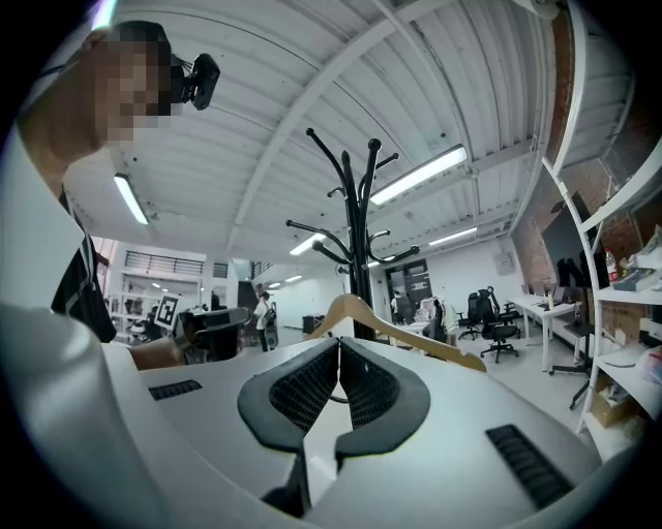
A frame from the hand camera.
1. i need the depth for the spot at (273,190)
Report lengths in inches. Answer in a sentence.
Looking through the camera, the spot at (273,190) is about 80.4 in away.
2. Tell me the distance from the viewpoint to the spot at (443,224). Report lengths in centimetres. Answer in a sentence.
The spot at (443,224) lies at roughly 339.0 cm from the camera.
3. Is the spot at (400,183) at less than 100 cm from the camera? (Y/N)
N.
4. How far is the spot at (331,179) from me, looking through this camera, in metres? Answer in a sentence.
Looking through the camera, the spot at (331,179) is about 1.959 m away.
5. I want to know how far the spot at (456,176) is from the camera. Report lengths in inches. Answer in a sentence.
The distance between the lens and the spot at (456,176) is 67.4 in.
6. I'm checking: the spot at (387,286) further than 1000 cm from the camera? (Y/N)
N.
